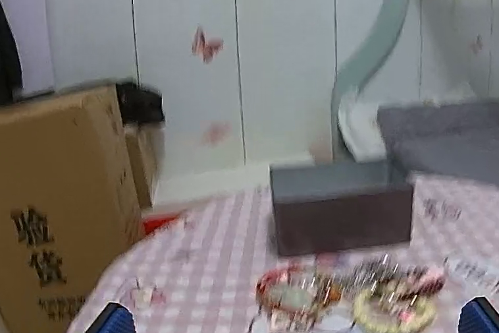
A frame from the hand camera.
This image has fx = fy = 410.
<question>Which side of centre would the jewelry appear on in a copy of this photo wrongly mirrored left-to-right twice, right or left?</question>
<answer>Right</answer>
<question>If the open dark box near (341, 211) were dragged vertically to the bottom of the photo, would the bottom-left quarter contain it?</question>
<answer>No</answer>
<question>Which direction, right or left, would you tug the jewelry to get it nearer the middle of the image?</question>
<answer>Left</answer>
